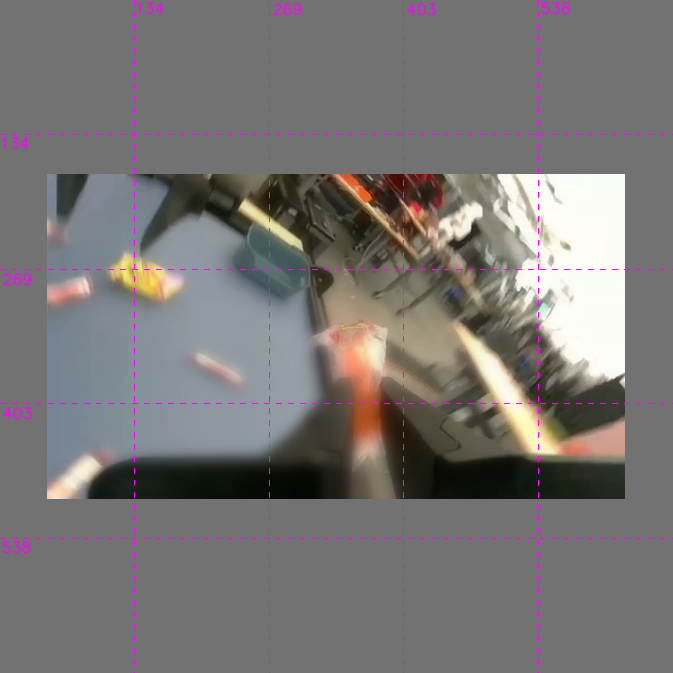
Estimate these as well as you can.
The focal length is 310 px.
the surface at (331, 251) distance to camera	12.5 ft
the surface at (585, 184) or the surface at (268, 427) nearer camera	the surface at (268, 427)
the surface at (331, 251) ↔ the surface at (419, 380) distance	6.1 ft
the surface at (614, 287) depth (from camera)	11.9 ft
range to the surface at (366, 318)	11.2 ft
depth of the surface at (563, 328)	12.7 ft
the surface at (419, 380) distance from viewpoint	11.4 ft
